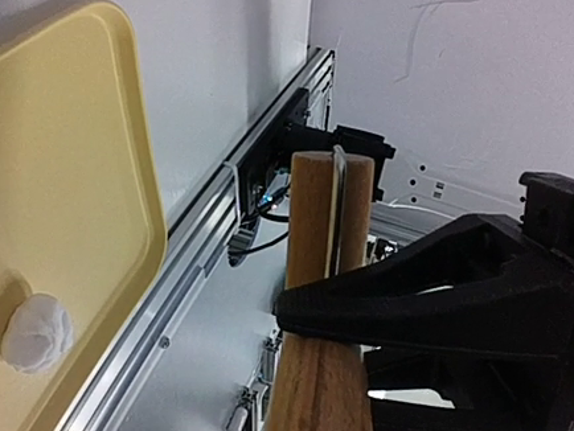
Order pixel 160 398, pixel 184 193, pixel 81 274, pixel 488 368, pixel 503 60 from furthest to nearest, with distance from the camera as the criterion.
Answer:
1. pixel 503 60
2. pixel 160 398
3. pixel 184 193
4. pixel 81 274
5. pixel 488 368

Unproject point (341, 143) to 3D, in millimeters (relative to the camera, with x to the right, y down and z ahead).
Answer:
(62, -81, 501)

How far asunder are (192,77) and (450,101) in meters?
0.42

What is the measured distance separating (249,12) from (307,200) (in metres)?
0.33

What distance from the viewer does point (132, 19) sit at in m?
0.25

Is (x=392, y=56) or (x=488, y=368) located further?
(x=392, y=56)

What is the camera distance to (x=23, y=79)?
0.18m

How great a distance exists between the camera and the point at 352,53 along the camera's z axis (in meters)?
0.63

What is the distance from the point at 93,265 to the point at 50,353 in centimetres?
8.3

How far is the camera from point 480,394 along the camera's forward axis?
12.9 centimetres

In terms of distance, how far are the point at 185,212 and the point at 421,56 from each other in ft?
1.32

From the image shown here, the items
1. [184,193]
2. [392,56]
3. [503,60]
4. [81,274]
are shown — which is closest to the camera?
[81,274]

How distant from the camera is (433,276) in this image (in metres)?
0.14

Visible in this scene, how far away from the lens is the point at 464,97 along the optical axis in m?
0.60

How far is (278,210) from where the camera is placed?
0.61 meters

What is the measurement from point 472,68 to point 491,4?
9.7 centimetres

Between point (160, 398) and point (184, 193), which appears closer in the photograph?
point (184, 193)

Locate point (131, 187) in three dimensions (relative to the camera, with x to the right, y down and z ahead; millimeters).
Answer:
(-109, -21, 304)

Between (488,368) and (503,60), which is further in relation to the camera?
(503,60)

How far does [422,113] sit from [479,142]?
9.8cm

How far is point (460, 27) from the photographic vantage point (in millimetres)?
540

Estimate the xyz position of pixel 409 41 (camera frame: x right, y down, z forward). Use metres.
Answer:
(0.169, -0.243, 0.581)

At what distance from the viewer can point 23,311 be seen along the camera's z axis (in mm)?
208
